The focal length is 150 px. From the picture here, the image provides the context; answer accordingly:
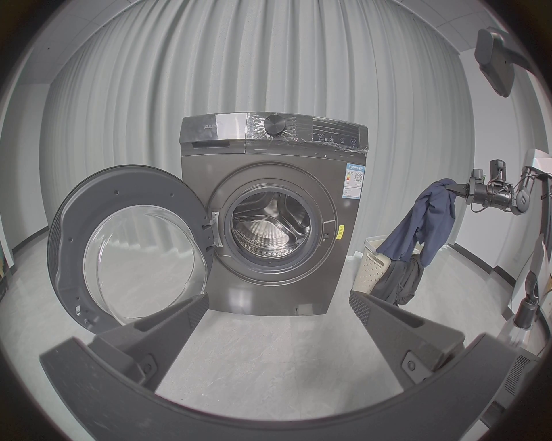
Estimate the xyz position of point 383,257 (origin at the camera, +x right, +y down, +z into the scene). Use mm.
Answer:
(504, 176, 592)

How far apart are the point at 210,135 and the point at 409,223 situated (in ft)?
2.631

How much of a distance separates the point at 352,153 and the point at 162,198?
0.532 m

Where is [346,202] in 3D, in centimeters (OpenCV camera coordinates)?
(23.0, -5.9, 46.0)

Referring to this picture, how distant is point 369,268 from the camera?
2.265 ft

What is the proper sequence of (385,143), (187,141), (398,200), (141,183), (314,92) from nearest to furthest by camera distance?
(141,183) → (187,141) → (314,92) → (385,143) → (398,200)

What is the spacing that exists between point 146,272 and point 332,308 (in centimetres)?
124.7

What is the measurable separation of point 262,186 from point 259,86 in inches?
30.93

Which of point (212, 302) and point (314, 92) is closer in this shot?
point (212, 302)

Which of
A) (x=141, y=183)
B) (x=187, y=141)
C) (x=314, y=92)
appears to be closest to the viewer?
(x=141, y=183)

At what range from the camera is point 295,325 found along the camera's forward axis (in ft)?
2.040

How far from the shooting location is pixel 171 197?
1.038 feet

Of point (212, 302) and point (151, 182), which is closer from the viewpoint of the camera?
point (151, 182)

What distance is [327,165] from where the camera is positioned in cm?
41.8

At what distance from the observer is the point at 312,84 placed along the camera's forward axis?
0.722 m

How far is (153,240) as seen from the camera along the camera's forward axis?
40.41 inches

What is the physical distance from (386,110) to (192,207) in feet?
4.478

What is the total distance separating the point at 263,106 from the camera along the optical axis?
2.653 ft

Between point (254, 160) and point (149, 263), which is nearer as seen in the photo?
point (254, 160)

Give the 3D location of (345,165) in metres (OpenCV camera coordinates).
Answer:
(0.214, -0.168, 0.417)

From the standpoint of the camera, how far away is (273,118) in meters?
0.362

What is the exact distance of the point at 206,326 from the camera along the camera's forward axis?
0.572 meters

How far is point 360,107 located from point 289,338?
4.799ft
